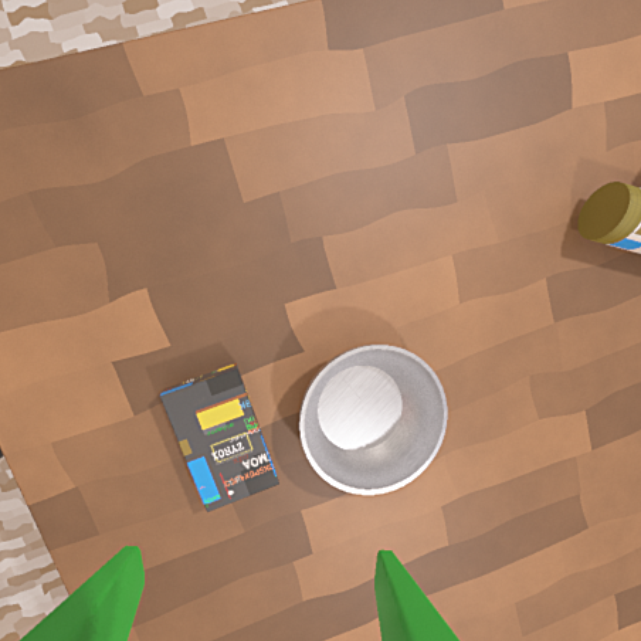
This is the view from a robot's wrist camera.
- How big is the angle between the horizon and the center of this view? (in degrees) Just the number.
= 77
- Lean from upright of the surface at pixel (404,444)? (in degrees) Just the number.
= 36
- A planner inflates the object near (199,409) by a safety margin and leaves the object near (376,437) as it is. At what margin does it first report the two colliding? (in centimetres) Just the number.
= 2.5
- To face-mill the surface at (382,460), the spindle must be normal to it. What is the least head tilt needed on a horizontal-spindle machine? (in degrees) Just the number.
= 38
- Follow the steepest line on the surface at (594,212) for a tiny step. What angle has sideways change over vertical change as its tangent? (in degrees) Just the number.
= 0
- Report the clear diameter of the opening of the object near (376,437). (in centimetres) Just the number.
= 10.3
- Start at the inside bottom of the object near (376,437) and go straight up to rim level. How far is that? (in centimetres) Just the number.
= 3.4
